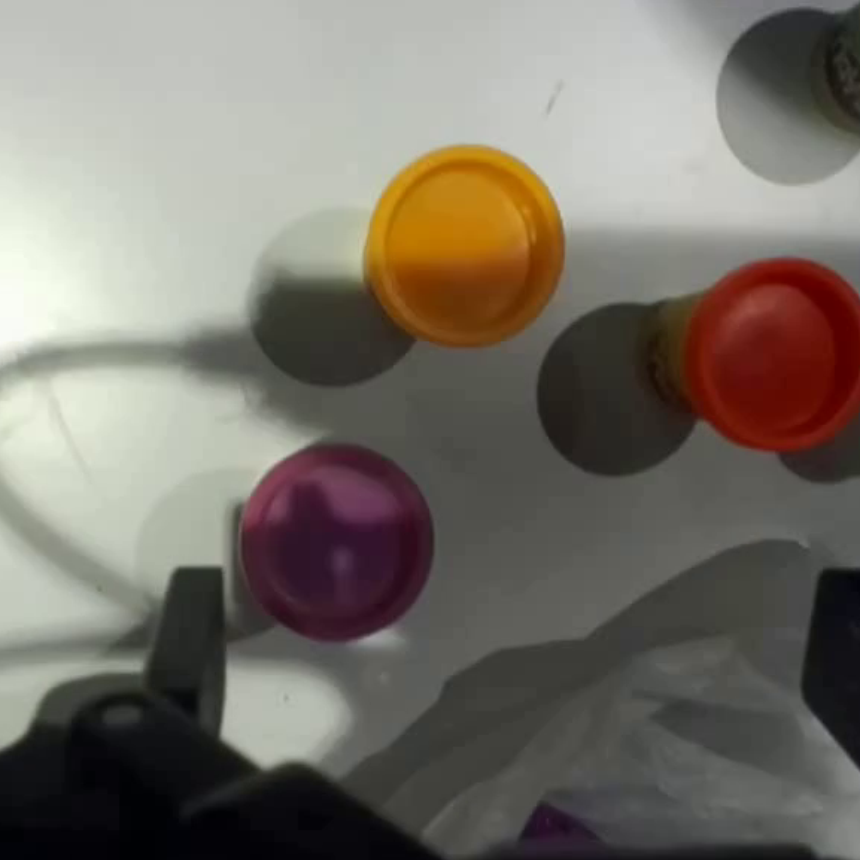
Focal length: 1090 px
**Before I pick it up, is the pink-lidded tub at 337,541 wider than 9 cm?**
no

